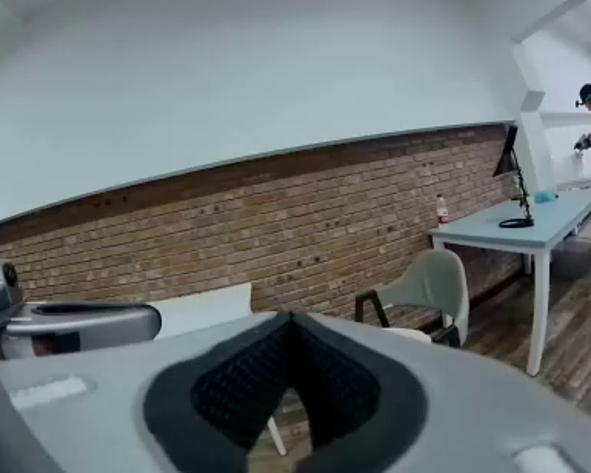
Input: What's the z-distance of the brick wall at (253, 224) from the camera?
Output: 1.3 m.
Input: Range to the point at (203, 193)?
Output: 1.2 m.
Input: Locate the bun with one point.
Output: This image doesn't seem to have a bun in it.
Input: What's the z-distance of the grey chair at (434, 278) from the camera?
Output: 1.0 m.
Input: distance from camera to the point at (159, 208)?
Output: 1.2 m.
